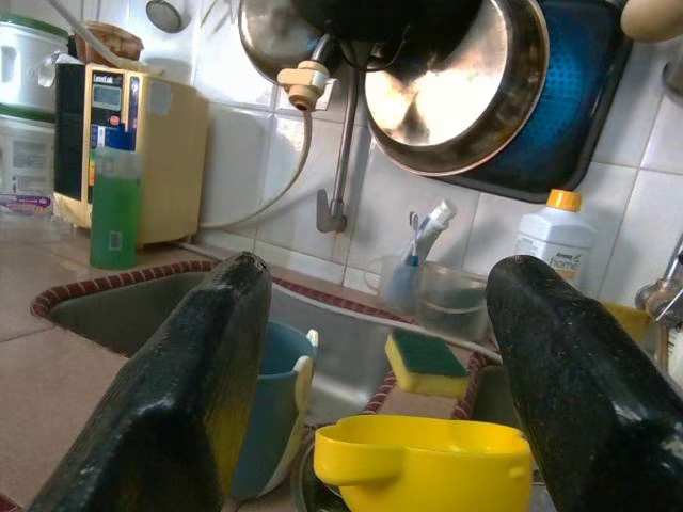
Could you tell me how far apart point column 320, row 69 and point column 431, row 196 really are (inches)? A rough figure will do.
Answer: 11 inches
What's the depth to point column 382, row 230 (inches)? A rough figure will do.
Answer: 28 inches
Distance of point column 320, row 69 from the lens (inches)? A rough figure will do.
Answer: 21 inches
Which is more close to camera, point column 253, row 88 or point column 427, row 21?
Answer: point column 427, row 21
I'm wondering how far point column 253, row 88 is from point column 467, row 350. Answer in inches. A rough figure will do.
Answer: 23 inches
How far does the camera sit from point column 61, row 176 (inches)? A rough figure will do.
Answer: 30 inches
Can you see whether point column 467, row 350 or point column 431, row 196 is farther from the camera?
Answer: point column 431, row 196
